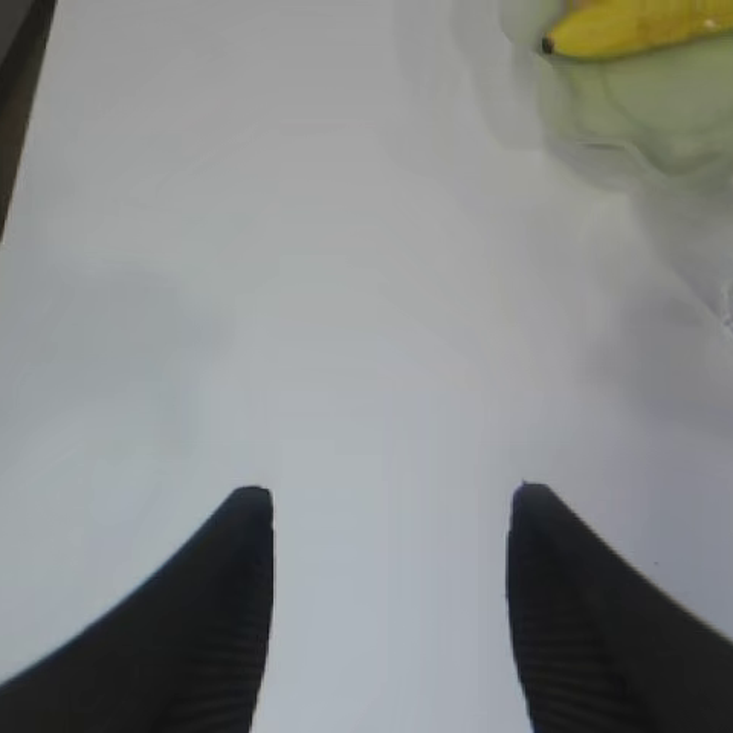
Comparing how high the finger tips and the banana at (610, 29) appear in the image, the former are lower.
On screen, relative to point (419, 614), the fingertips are higher.
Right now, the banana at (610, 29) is 16.6 in from the gripper tips.
